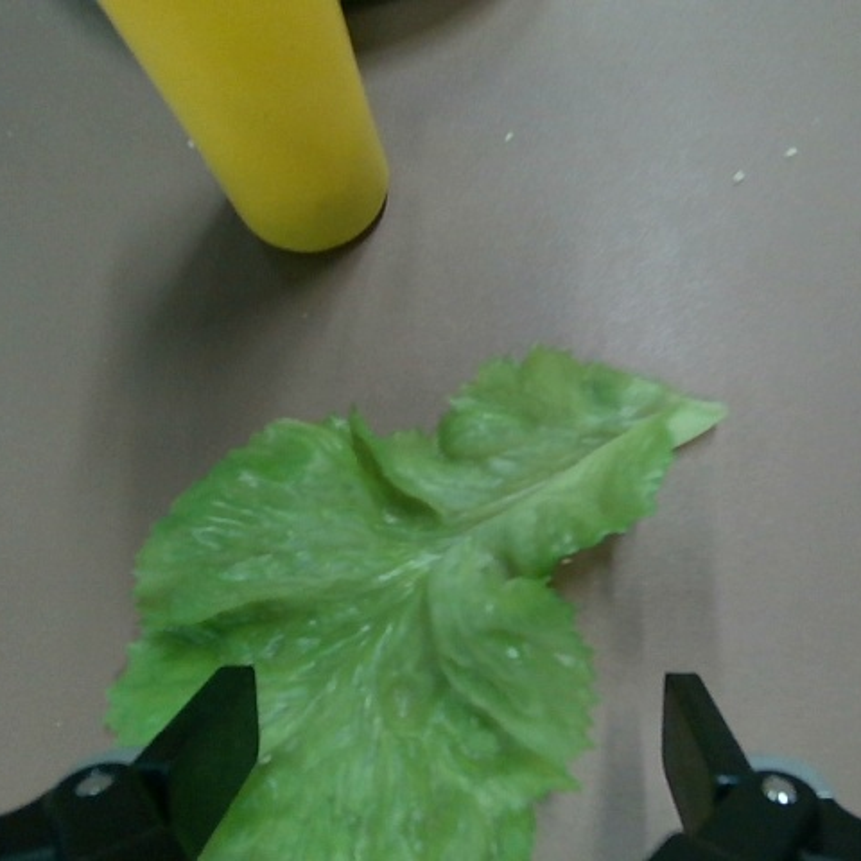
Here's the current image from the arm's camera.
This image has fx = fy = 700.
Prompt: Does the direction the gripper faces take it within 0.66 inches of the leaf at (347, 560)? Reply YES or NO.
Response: NO.

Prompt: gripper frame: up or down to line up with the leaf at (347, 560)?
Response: Move the gripper up.

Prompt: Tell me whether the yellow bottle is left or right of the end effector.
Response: Hmm, left.

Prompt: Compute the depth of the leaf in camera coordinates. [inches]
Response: I'd estimate 6.6 inches.

